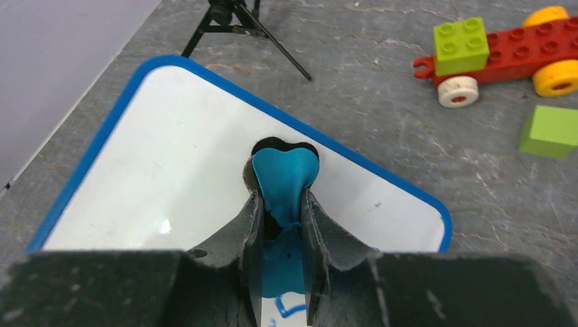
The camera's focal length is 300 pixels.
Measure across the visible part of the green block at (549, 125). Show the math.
True span ≈ 3.4 cm
Endpoints: (546, 156), (552, 107)
Apparent span = √((552 - 546)² + (156 - 107)²) = 49 px
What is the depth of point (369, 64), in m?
0.282
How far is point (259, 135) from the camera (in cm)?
15.2
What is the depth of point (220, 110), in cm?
14.9
